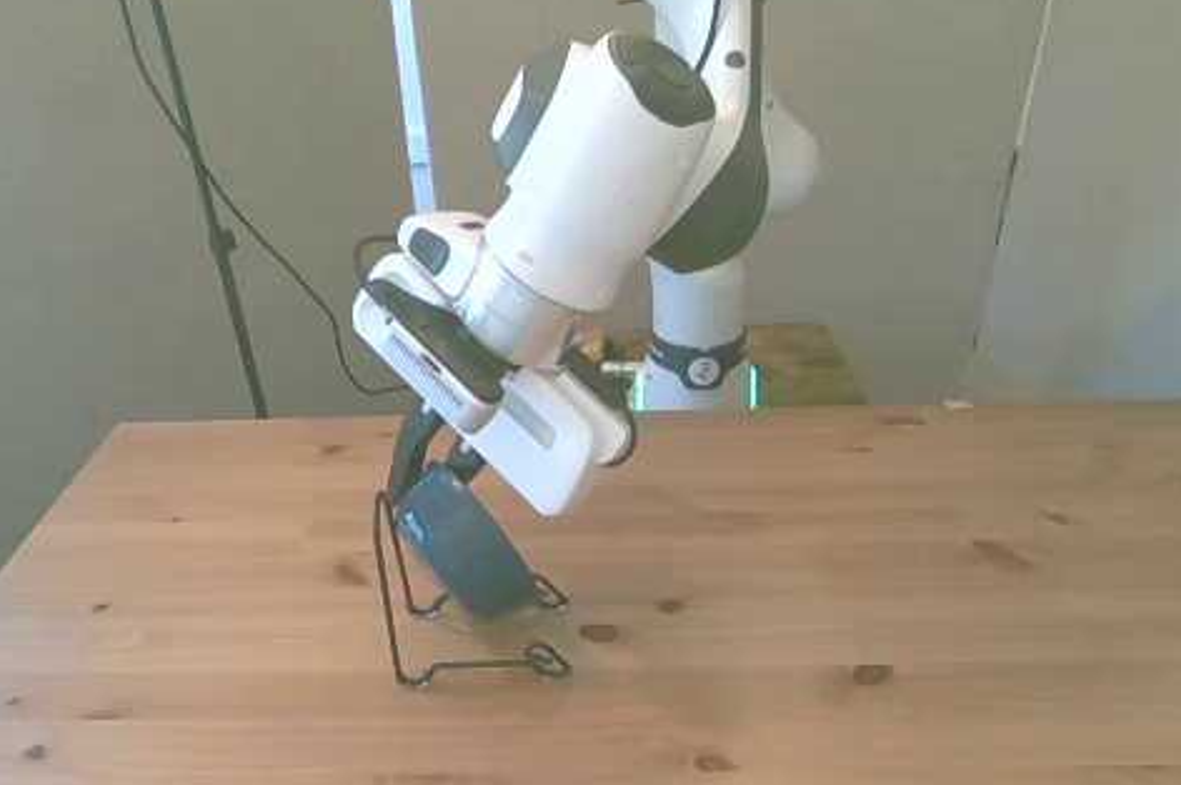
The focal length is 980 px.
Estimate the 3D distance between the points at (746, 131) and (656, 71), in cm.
14.8
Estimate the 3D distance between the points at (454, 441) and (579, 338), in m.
0.12
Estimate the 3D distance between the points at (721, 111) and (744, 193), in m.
0.07
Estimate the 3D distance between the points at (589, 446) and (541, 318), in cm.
8.1
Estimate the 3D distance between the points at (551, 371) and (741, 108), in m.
0.22
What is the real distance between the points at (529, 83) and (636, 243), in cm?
11.5
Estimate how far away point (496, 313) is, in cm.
56.4
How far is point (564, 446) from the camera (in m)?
0.59
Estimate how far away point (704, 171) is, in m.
0.60
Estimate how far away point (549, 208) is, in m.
0.53
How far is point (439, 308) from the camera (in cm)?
61.5
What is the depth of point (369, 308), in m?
0.65
